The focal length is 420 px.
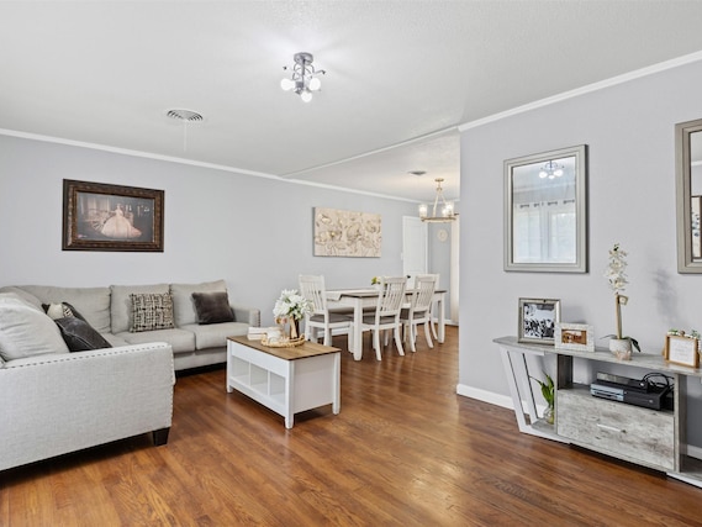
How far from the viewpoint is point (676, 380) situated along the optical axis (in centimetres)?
220

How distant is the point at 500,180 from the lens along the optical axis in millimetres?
3404

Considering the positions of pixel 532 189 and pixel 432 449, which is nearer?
pixel 432 449

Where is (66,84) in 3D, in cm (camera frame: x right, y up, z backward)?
(-199, 125, -292)

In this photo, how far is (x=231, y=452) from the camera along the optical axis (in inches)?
99.9

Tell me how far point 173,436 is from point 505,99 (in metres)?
3.33

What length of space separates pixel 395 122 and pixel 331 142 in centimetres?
84

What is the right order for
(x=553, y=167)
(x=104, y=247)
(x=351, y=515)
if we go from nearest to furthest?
(x=351, y=515) < (x=553, y=167) < (x=104, y=247)

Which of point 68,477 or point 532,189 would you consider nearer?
point 68,477

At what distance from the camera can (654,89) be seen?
259 centimetres

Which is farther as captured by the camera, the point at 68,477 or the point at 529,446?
the point at 529,446

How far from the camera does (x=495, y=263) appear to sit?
3.43 meters

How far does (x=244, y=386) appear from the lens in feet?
11.3

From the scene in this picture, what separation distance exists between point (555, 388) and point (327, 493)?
1.58 metres

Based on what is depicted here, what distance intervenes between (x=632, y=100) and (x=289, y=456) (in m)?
3.10

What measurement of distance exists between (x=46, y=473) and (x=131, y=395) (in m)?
0.55

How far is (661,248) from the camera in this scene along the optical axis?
2.55 meters

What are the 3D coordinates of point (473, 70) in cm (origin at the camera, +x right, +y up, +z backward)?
(78, 122, -266)

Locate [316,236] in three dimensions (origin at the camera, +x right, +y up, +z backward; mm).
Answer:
(-526, 413, -6364)

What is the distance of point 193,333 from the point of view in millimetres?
4194

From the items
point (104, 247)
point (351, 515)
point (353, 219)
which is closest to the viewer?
point (351, 515)

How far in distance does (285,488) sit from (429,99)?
2.72m

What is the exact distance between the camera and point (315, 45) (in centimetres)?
236
